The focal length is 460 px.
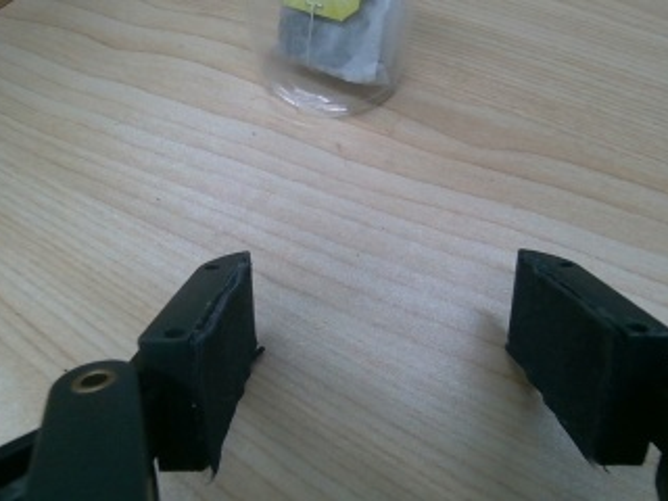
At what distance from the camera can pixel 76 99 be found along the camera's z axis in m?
0.151

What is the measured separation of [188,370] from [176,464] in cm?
1.5

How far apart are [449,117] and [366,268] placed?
0.061 meters

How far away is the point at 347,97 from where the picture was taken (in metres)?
0.144

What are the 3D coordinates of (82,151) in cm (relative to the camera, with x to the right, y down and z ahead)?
(-7.6, -3.0, 13.9)

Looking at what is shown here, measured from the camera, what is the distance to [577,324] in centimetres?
6.9

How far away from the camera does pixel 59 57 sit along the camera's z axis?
0.163 meters

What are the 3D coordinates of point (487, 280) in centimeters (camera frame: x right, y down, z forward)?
(3.9, 0.8, 11.4)

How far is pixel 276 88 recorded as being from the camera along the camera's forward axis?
150mm

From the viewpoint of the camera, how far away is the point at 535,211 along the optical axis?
0.124m

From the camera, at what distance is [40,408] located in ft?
0.328

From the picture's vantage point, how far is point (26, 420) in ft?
0.324

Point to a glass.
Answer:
[332,51]

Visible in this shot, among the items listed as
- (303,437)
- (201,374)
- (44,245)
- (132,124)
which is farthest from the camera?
(132,124)

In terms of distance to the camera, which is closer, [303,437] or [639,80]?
[303,437]

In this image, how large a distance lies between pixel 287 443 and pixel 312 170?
75mm

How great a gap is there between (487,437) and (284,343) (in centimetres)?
4.9

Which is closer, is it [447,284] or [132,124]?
[447,284]
